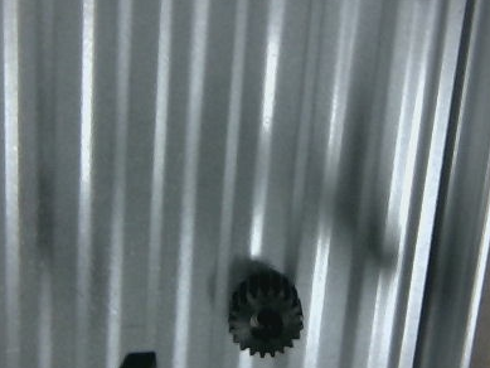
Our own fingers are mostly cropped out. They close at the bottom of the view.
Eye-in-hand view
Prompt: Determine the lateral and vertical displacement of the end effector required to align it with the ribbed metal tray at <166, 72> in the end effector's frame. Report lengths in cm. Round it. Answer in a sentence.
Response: The gripper should go 4 cm to the left and 8 cm up.

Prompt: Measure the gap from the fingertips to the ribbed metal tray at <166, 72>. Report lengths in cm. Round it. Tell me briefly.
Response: 9 cm from the fingertips.

